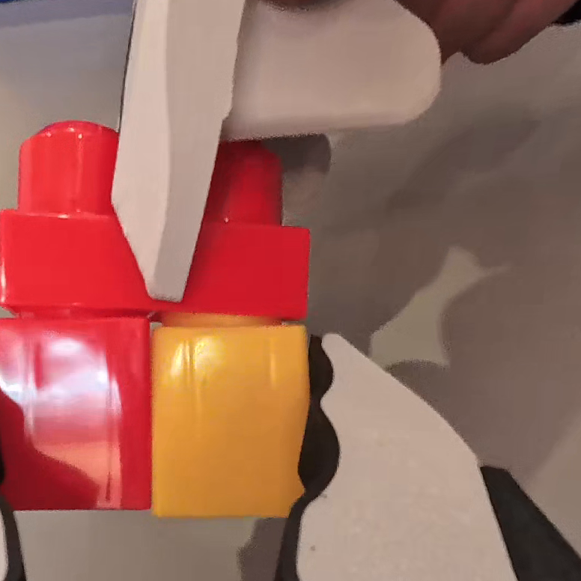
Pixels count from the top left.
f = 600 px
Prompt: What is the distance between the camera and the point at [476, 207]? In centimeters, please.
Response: The camera is 21.4 cm from the point at [476, 207].

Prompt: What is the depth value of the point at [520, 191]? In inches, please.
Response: Around 8.4 in.

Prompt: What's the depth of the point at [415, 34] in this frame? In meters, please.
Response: The depth is 0.130 m.

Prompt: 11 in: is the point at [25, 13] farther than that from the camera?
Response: Yes.

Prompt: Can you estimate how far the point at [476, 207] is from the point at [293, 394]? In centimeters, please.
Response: I get 12.1 cm.

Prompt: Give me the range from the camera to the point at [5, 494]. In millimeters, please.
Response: 105 mm from the camera.

